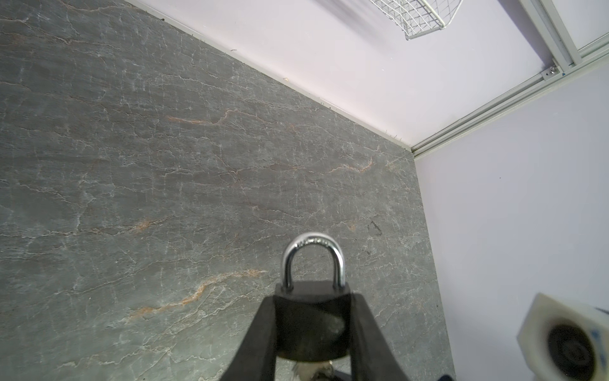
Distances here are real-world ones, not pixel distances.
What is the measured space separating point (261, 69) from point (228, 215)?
0.337 m

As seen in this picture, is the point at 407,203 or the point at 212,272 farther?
the point at 407,203

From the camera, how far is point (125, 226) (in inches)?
10.97

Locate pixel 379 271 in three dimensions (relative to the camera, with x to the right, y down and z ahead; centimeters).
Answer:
(16.3, 17.9, 48.8)

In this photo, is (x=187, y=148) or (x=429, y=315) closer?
(x=187, y=148)

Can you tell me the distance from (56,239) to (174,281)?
0.132 metres

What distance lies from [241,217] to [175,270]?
0.116m

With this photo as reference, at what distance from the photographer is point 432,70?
533 millimetres

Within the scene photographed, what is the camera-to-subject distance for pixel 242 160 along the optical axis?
1.309 feet

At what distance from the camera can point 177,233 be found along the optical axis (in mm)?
306

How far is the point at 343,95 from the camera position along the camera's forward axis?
595 millimetres

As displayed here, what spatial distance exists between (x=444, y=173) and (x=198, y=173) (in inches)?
27.32

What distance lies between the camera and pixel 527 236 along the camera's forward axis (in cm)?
49.4

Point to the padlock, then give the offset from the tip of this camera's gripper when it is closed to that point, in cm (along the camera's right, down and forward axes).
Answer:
[312, 318], offset (0.2, -0.4, -1.2)

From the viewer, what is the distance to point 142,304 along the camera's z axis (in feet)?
0.864

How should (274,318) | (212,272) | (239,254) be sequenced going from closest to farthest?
1. (274,318)
2. (212,272)
3. (239,254)

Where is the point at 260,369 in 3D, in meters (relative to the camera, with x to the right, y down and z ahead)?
(-0.014, 0.048, 0.061)

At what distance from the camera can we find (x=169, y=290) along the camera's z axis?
11.07 inches
